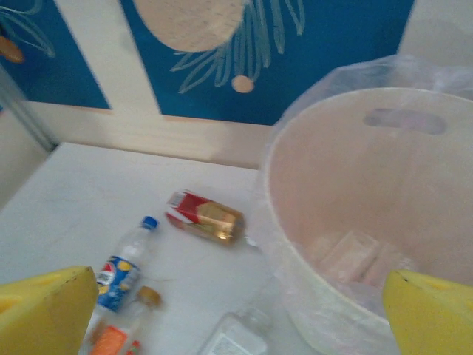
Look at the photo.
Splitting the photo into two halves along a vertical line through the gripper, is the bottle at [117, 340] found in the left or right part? Left.
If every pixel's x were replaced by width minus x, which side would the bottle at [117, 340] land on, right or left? Right.
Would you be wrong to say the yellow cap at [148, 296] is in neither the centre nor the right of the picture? No.
